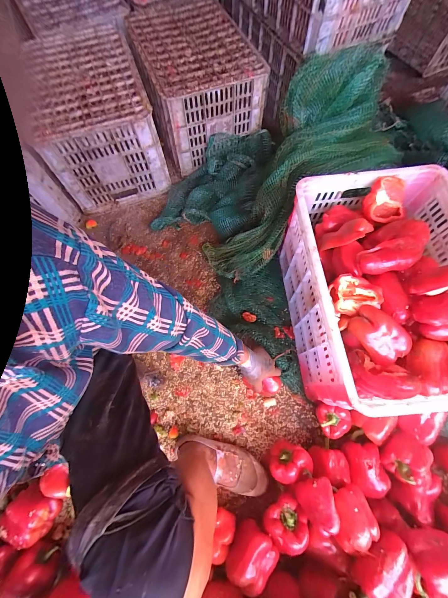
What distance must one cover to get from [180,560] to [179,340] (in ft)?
0.83

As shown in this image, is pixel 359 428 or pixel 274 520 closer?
pixel 274 520

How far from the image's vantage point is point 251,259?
72.2 cm

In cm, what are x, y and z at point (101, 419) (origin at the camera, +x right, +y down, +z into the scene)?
(-15.6, 15.4, 31.4)

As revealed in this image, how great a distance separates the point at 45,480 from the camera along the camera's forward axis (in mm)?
540

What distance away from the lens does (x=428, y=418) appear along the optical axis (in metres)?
0.59

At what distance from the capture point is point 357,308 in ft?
1.71

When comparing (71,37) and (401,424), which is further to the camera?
(71,37)

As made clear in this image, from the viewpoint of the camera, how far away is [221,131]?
84.5cm

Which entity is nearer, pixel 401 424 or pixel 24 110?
pixel 401 424

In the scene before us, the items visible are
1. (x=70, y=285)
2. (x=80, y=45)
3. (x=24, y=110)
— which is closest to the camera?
(x=70, y=285)

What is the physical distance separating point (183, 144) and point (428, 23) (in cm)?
127.6

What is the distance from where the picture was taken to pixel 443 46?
1.10m

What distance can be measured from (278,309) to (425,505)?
0.56m

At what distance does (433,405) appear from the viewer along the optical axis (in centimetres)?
40.8

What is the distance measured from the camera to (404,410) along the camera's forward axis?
0.40 metres

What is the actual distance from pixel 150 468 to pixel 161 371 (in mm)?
453

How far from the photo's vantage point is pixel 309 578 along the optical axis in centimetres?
50.7

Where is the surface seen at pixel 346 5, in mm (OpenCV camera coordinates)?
(331, -791, 663)

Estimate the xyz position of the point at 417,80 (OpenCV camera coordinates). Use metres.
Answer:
(0.972, -1.095, 1.233)

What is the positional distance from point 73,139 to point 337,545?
112.4 centimetres

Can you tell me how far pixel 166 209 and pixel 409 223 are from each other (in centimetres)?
72.6

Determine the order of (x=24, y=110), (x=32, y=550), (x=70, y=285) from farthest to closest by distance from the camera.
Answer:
(x=24, y=110), (x=32, y=550), (x=70, y=285)
